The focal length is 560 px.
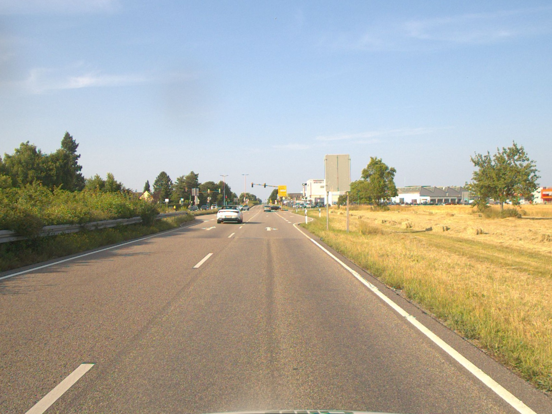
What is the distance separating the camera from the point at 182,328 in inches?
271

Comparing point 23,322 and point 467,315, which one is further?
point 467,315

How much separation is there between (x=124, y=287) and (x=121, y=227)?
1471cm

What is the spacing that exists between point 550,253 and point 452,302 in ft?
40.5

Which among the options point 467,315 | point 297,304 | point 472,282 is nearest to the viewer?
point 467,315

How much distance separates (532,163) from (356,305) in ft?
151

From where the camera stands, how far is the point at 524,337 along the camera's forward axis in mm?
6663

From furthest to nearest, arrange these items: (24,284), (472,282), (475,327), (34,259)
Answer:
(34,259)
(472,282)
(24,284)
(475,327)

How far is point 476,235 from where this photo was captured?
98.7ft

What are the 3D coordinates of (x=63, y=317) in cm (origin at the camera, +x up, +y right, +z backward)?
(-139, -280, -738)

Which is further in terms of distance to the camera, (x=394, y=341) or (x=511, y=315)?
(x=511, y=315)

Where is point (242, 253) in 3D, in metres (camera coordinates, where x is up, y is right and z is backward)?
(-1.38, -1.04, -17.32)

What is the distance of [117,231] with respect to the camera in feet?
78.3

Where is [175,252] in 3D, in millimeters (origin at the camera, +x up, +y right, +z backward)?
(-1352, -3160, -17534)

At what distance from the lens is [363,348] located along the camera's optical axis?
6.00 metres

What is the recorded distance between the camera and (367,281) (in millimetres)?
11134

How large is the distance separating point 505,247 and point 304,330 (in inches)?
693

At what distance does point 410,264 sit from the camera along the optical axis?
14.0 meters

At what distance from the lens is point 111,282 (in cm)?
1070

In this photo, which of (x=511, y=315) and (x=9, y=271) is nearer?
(x=511, y=315)

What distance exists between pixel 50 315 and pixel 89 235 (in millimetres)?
12433

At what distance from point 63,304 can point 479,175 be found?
46992mm

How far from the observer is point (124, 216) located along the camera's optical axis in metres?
25.0
